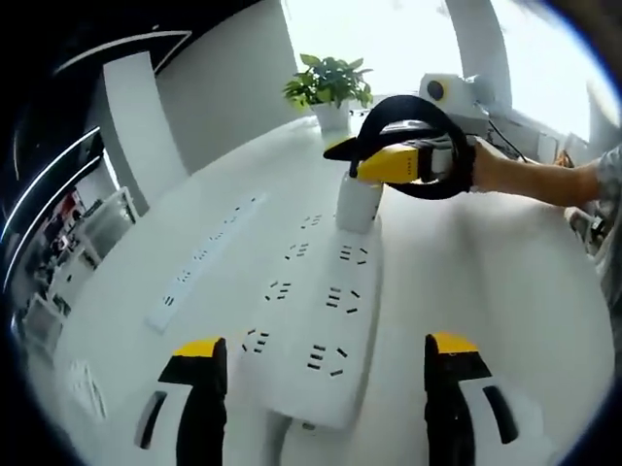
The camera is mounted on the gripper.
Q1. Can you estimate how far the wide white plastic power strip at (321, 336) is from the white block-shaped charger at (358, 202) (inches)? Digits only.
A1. 4.3

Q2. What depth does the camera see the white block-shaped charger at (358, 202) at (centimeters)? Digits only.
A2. 16.6

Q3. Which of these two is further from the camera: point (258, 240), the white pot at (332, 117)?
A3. white pot at (332, 117)

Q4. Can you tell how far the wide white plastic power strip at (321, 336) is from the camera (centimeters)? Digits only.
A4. 12.0

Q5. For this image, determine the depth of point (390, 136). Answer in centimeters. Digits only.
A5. 16.1

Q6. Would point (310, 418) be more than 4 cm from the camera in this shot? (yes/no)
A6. Yes

